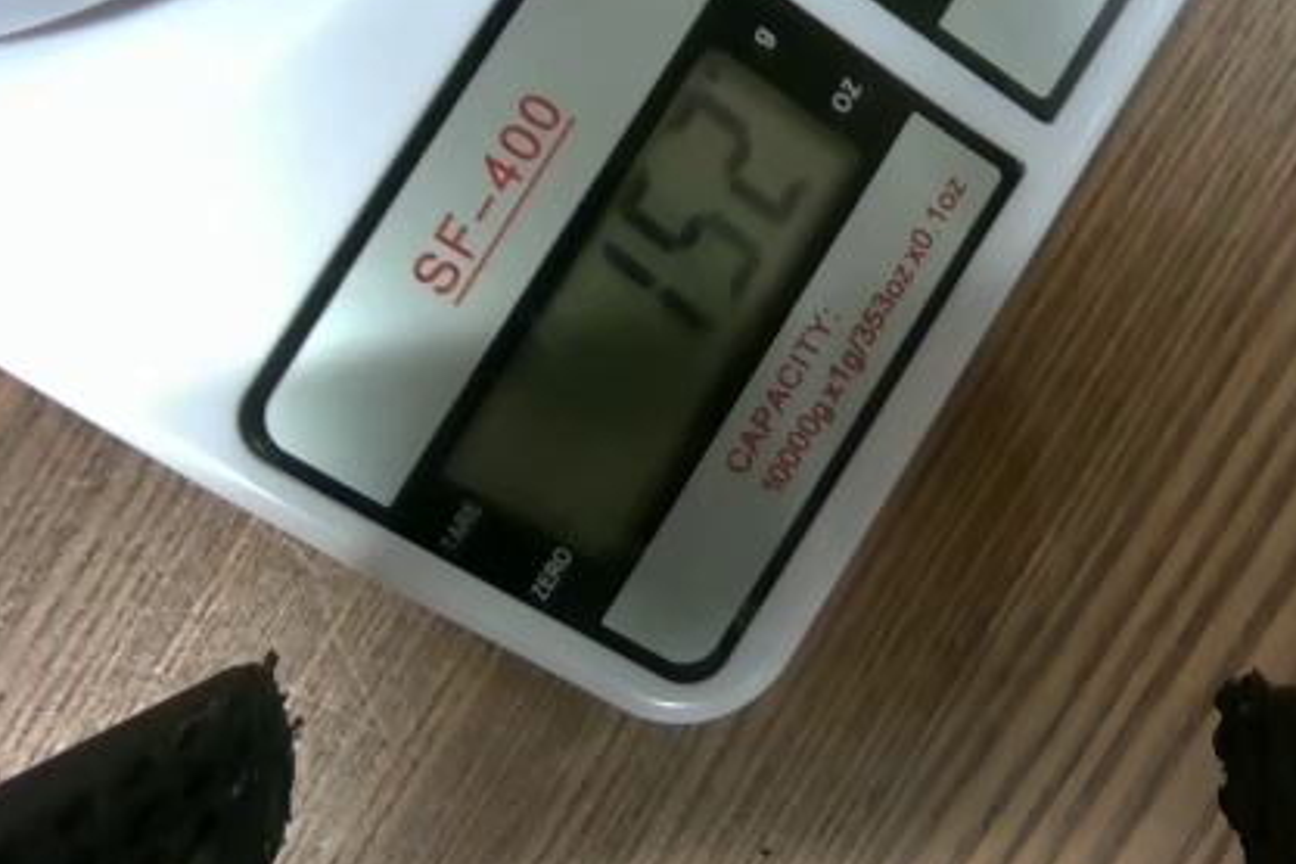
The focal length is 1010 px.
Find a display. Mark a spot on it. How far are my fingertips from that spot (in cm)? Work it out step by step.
Where the fingertips would meet: pixel (774, 729), depth ≈ 9.5 cm
Display: pixel (735, 194), depth ≈ 10.5 cm
Forward = object depth - fingertip depth = 10.5 - 9.5 = 1.0 cm
Right of the fingertips ≈ -0.4 cm
Down from the fingertips ≈ -5.2 cm
Straight-line distance = √(forward² + right² + down²) = √(1.0² + (-0.4)² + (-5.2)²) = 5.3 cm
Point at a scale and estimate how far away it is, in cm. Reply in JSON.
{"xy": [508, 212], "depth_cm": 10.1}
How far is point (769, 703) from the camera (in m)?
0.126
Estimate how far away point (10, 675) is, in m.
0.117
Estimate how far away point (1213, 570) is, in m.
0.132
